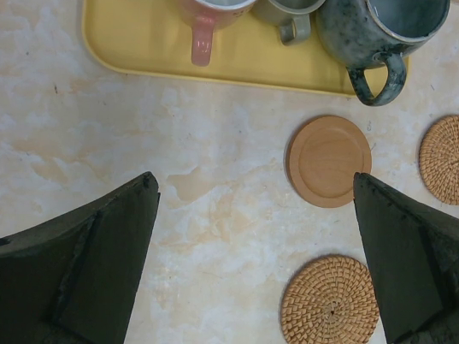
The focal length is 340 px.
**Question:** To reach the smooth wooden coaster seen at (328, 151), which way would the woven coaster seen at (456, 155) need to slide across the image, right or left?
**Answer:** Left.

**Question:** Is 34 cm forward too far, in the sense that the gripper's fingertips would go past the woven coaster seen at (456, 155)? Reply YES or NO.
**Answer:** YES.

